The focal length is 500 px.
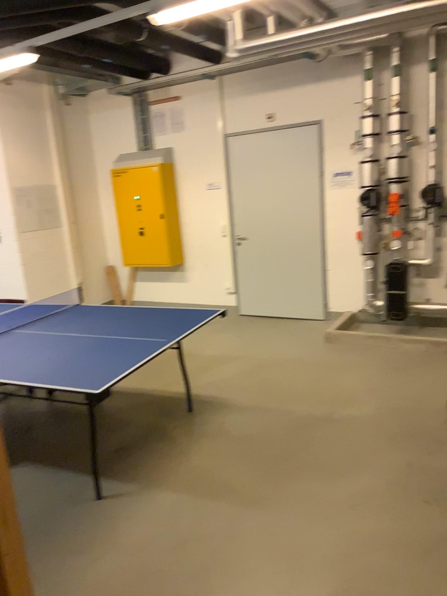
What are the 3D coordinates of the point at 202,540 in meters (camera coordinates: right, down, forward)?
(-0.09, 1.18, 2.35)

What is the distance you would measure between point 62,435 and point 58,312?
963mm

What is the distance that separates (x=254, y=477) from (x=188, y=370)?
6.17 ft

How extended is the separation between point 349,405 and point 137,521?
1.76 m

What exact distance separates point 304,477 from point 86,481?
1260mm

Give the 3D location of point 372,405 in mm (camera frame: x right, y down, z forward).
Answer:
(1077, 816, 3564)

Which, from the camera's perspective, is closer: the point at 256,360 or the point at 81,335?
the point at 81,335

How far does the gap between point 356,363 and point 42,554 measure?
115 inches

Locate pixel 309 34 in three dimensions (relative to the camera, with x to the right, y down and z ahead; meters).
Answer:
(0.68, -1.99, 3.85)

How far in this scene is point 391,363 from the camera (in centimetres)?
428

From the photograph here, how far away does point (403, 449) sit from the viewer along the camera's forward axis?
2971 mm

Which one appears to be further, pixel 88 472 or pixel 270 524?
pixel 88 472

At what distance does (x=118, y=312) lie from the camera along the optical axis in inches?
150

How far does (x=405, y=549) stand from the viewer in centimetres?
220

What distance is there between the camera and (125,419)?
144 inches

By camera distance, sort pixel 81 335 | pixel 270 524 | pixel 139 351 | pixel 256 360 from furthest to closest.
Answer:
1. pixel 256 360
2. pixel 81 335
3. pixel 139 351
4. pixel 270 524

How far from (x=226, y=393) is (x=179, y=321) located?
0.92 metres

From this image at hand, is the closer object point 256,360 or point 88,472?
point 88,472

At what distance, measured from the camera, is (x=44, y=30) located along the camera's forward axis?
385 centimetres

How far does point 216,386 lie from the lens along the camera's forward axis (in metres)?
4.14

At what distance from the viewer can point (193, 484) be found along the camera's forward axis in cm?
280

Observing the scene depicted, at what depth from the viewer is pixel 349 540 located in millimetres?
2279

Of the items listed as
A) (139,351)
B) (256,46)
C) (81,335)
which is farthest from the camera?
(256,46)
